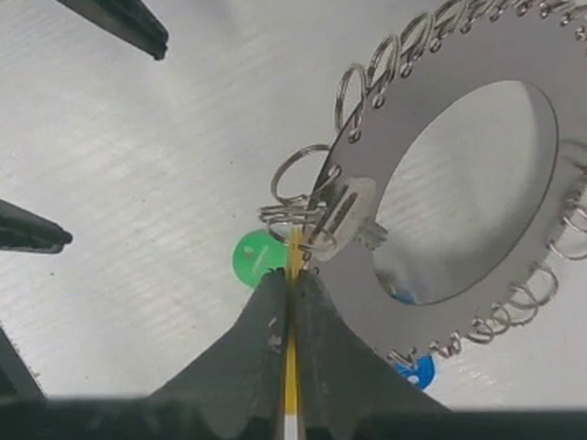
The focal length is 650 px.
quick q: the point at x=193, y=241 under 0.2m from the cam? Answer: No
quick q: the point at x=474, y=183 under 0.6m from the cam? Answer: Yes
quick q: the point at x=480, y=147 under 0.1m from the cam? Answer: No
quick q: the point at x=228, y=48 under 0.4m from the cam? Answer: Yes
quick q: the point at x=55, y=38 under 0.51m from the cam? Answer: Yes
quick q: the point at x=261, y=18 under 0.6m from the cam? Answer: Yes
